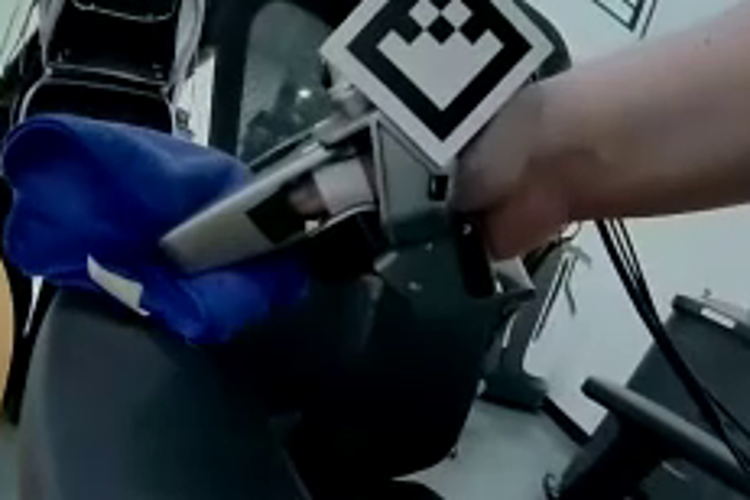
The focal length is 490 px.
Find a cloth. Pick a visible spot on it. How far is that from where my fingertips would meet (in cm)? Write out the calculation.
Where the fingertips would meet: pixel (361, 498), depth ≈ 11.0 cm
Cloth: pixel (102, 189), depth ≈ 20.8 cm
Ahead = object depth − fingertip depth = 20.8 − 11.0 = 9.8 cm
Right of the fingertips ≈ -11.0 cm
Down from the fingertips ≈ -9.2 cm
Straight-line distance = √(ahead² + right² + down²) = √(9.8² + (-11.0)² + (-9.2)²) = 17.4 cm
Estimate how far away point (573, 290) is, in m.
2.875
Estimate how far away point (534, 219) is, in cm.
21.1
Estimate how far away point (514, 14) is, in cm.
16.4
